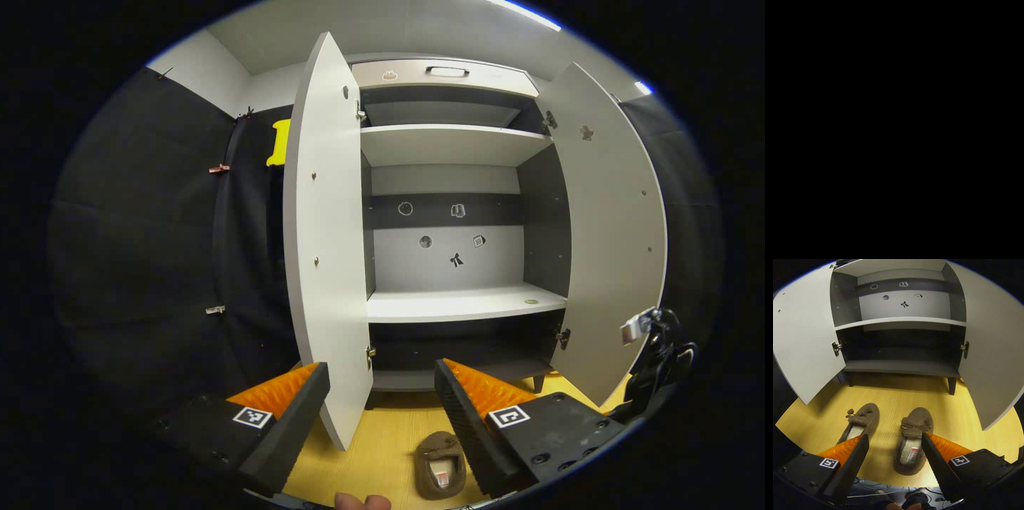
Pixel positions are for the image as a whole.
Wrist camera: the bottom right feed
Which is nearer to the camera, would you say: point x=855, y=395 or point x=892, y=319?
Point x=892, y=319
I'd like the distance from the camera to point x=917, y=357.
47.8 cm
Which is farther out, point x=836, y=349 or point x=827, y=326?
Point x=836, y=349
